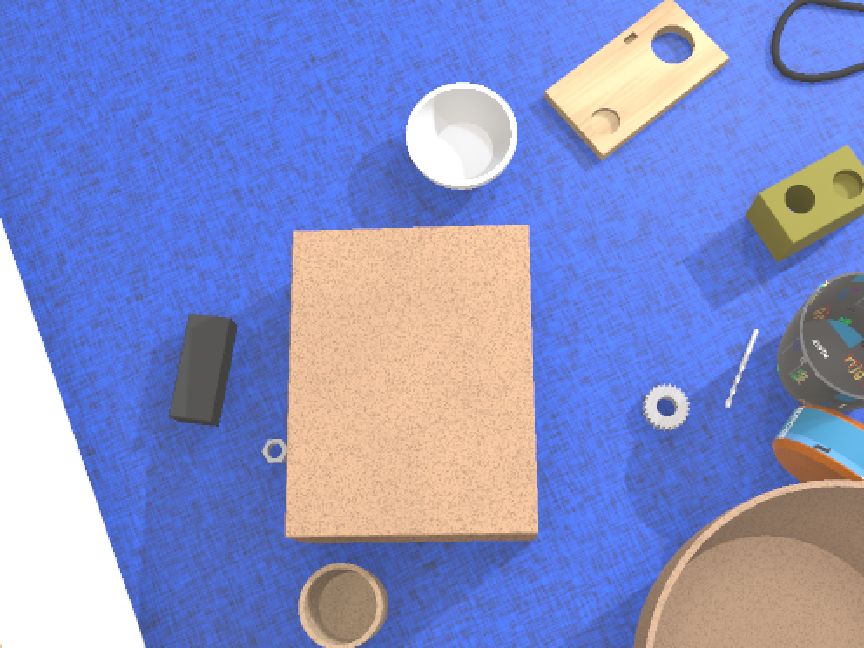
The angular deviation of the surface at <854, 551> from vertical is 10°.
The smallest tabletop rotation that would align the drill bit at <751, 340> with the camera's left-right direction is 66°.
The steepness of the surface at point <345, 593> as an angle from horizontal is 0°.
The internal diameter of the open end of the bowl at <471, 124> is 0.07 m.
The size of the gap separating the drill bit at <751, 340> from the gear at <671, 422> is 0.03 m.
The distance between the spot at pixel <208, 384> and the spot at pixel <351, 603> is 0.18 m.
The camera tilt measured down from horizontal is 75°.
